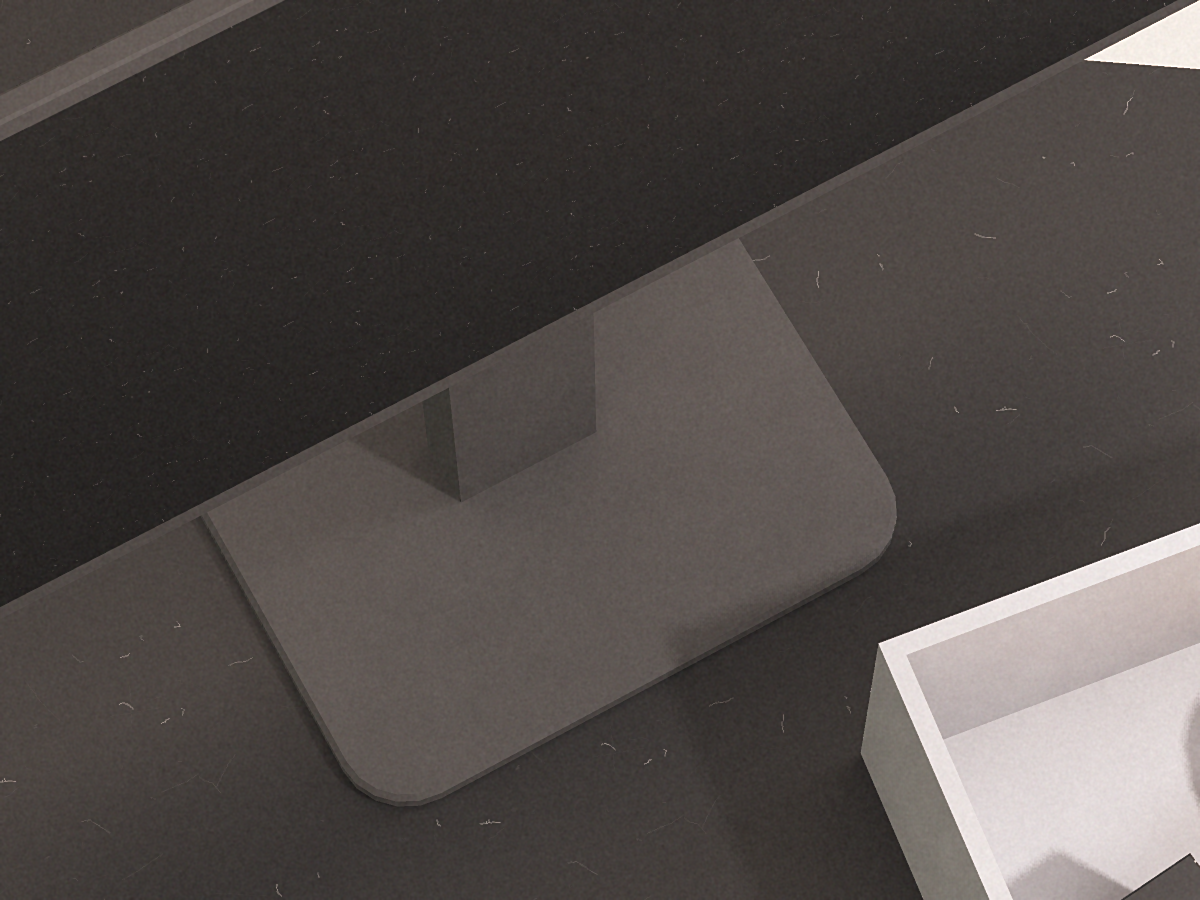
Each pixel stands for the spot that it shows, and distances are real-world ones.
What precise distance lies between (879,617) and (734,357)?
10.9 centimetres

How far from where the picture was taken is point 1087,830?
4.989 ft

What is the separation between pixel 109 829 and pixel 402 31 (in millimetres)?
437

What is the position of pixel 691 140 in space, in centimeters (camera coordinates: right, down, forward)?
(2.8, -9.6, 135.4)

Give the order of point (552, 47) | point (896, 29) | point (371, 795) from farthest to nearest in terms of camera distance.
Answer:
1. point (371, 795)
2. point (896, 29)
3. point (552, 47)

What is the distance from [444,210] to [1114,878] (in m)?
0.378

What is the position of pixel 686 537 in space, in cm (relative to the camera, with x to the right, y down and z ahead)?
(3.1, 3.1, 155.3)

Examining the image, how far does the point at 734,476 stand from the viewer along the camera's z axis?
5.123 ft

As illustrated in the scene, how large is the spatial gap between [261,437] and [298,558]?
6.89 inches

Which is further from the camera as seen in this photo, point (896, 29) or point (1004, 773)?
point (1004, 773)

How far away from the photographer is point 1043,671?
4.927ft

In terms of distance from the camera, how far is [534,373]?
4.875 feet

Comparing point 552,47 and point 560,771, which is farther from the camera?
point 560,771

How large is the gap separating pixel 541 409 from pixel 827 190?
0.451 ft

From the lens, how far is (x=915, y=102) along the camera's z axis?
142.3 centimetres

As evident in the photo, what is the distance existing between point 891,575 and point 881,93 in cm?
22.4

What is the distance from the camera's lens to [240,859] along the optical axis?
1522 mm

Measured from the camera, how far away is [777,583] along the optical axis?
1.547 m

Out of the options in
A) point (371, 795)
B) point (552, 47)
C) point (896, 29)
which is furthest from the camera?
point (371, 795)

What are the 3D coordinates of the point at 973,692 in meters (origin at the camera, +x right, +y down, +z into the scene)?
(0.127, 0.083, 1.492)

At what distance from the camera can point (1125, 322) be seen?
1.593 metres

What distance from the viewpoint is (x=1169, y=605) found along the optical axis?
58.52 inches

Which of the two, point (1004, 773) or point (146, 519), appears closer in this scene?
point (146, 519)
